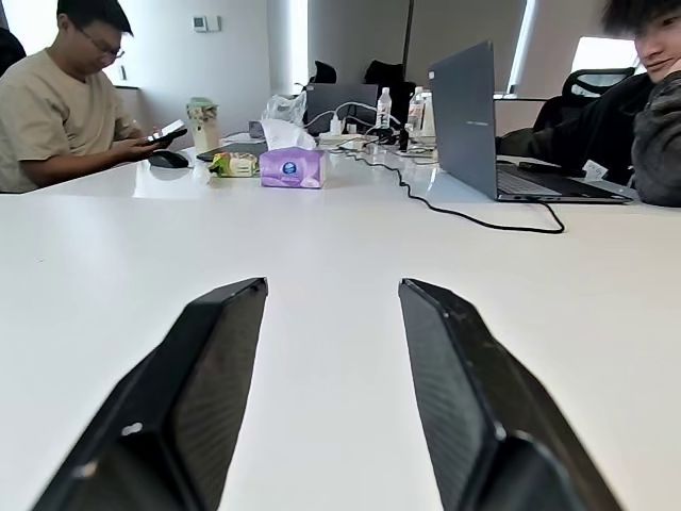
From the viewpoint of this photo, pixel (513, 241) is 425mm away.
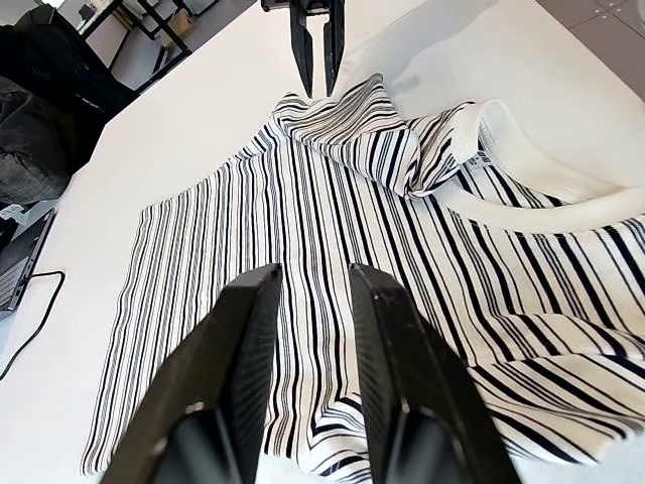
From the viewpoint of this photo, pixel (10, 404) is 430mm away.
